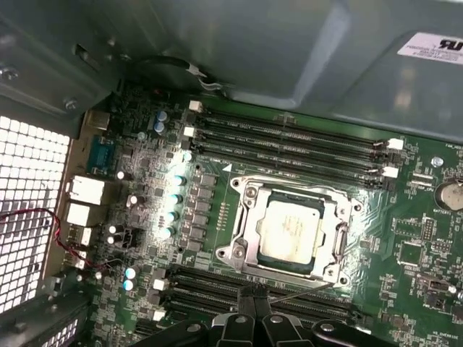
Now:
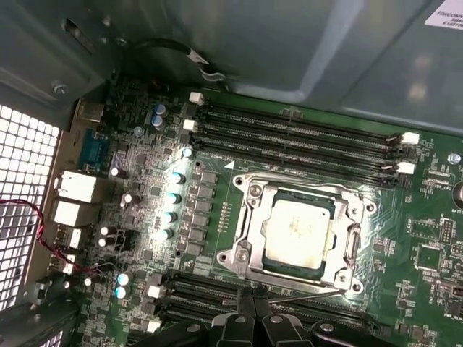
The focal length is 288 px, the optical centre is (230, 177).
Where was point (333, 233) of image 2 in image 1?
[323, 232]
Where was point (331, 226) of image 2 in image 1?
[321, 225]
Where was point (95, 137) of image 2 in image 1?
[101, 142]
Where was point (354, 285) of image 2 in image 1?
[342, 279]
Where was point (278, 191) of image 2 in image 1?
[272, 192]
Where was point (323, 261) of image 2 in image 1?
[313, 257]
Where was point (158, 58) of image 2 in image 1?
[159, 70]
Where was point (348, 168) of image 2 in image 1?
[338, 171]
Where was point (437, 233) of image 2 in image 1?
[419, 231]
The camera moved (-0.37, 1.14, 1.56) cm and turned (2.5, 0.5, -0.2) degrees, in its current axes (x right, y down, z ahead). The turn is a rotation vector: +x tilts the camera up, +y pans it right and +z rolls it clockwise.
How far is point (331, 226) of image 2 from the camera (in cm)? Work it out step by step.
Match in image 1: (321, 225)
Lens distortion: small
Corrected for the turn = (321, 225) rotated by (-2.5, -0.5, 0.2) degrees = (319, 238)
Shift in x = 319 − 331 = -12 px
Pixels from centre = 319 − 230 = 89 px
Depth = (focal length × move right − pixels from centre × move ahead) ÷ shift = (288 × (-0.37) − 89 × 1.56) ÷ (-12) = (-106.56 − 138.84) ÷ (-12) = -245.4 ÷ (-12) = 20.4 cm
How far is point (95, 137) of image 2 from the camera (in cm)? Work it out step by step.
Match in image 1: (101, 142)
Lens distortion: small
Corrected for the turn = (101, 142) rotated by (-2.5, -0.5, 0.2) degrees = (99, 154)
Shift in y = 154 − 137 = 17 px
Pixels from centre = 154 − 177 = -23 px
Depth = (focal length × move down − pixels from centre × move ahead) ÷ shift = (288 × 1.14 − (-23) × 1.56) ÷ 17 = (328.32 − (-35.88)) ÷ 17 = 364.2 ÷ 17 = 21.4 cm
